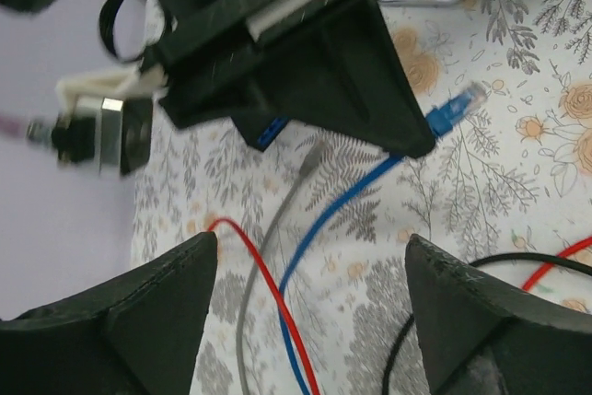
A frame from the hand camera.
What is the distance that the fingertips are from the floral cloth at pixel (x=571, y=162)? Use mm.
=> 240 mm
